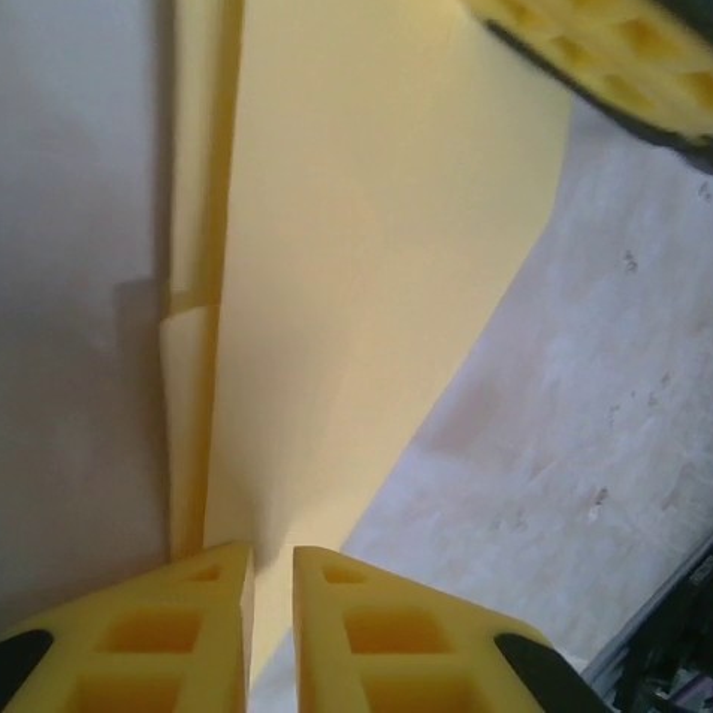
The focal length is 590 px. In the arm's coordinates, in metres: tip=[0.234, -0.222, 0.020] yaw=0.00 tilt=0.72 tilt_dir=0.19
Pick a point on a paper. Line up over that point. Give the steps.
Paper: at (401, 144)
Going straight down, the gripper lands at: (248, 553)
Gap right in the image: about 0.029 m
Gap up in the image: about 0.065 m
Image right, in the arm's axes = (cos(yaw), sin(yaw)) = (cos(0.00), sin(0.00)) = (1.000, 0.000)
Image up, in the arm's axes = (-sin(yaw), cos(yaw)) = (0.000, 1.000)
Move = gap right * image right + gap up * image up = 0.029 * (1.000, 0.000) + 0.065 * (0.000, 1.000) = (0.029, 0.065) m
Goal = tip + move = (0.234, -0.222) + (0.029, 0.065) = (0.263, -0.157) m
Length of the move = sqrt(0.029^2 + 0.065^2) = 0.071 m
Lined up before moving (within 0.02 m)? 0.071 >= 0.02, so no
